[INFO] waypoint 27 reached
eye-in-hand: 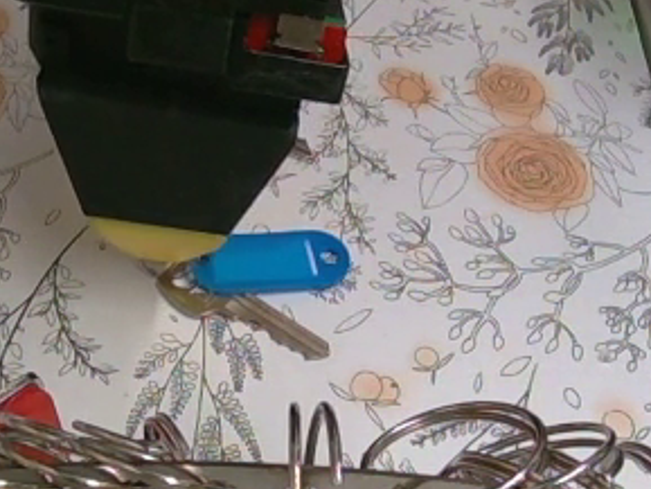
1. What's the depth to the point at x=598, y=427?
Its depth is about 0.231 m.
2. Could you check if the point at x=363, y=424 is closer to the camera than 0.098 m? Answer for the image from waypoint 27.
nope
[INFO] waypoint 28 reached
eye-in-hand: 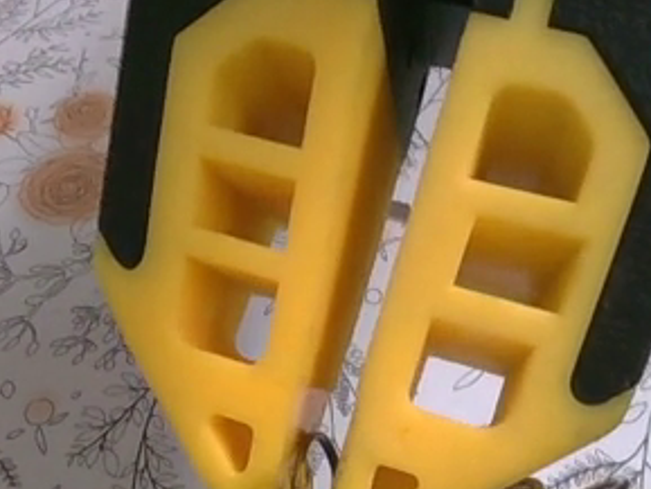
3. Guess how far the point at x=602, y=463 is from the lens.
About 0.251 m from the camera.
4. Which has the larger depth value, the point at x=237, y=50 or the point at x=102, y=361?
The point at x=102, y=361 is more distant.
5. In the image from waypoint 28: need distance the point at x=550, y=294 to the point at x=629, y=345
About 0.011 m.
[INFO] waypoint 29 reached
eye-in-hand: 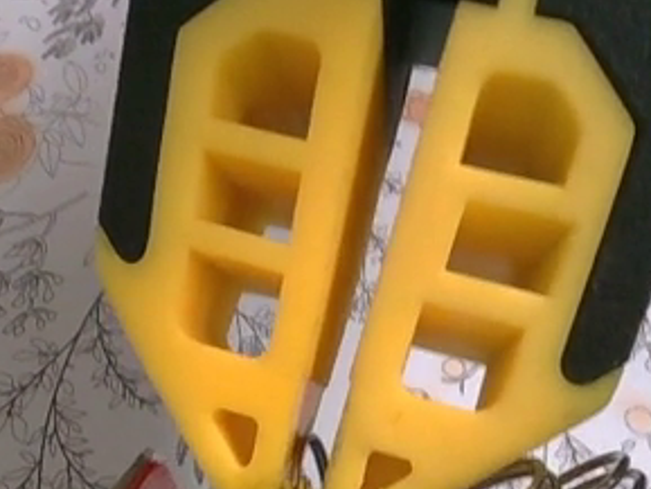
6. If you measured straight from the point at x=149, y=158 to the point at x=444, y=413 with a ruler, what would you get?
Best guess: 0.041 m.
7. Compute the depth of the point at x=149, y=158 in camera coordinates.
0.093 m from the camera.
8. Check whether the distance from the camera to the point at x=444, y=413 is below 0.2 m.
yep
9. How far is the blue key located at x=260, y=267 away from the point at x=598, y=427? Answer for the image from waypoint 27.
About 0.102 m.
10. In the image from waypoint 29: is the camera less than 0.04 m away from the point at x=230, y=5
nope
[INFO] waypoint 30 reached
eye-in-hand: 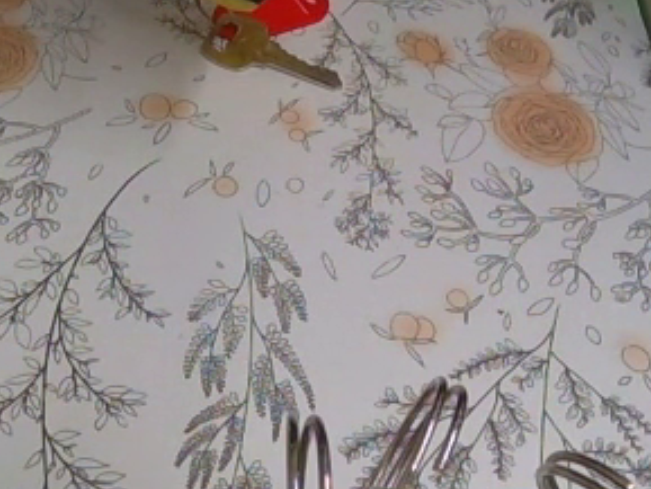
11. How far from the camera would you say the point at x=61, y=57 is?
About 0.310 m.
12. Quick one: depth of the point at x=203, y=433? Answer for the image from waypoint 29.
The depth is 0.095 m.
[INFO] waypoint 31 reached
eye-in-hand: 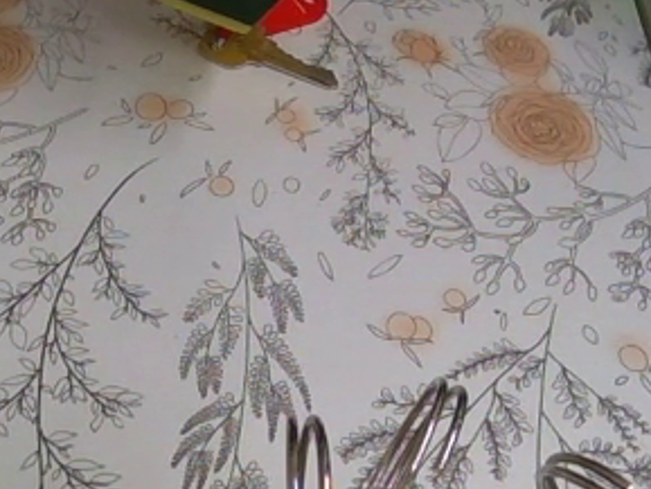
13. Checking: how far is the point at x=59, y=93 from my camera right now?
It's about 0.298 m away.
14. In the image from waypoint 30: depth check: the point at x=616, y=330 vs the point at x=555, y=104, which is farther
The point at x=555, y=104 is the more distant one.
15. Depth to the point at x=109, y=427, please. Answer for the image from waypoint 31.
The camera is 0.226 m from the point at x=109, y=427.
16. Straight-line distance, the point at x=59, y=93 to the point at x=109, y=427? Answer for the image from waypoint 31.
Estimated: 0.128 m.
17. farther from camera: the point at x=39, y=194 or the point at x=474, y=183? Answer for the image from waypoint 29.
That would be the point at x=39, y=194.
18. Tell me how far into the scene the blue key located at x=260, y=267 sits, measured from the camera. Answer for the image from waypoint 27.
0.258 m.
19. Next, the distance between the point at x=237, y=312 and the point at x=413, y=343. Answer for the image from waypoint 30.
Roughly 0.052 m in a straight line.
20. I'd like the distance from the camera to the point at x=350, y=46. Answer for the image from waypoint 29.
Close to 0.089 m.
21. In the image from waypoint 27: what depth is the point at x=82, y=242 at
Roughly 0.263 m from the viewpoint.
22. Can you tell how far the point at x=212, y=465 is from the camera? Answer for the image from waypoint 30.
About 0.224 m from the camera.
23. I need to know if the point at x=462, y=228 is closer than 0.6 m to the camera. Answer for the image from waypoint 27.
yep
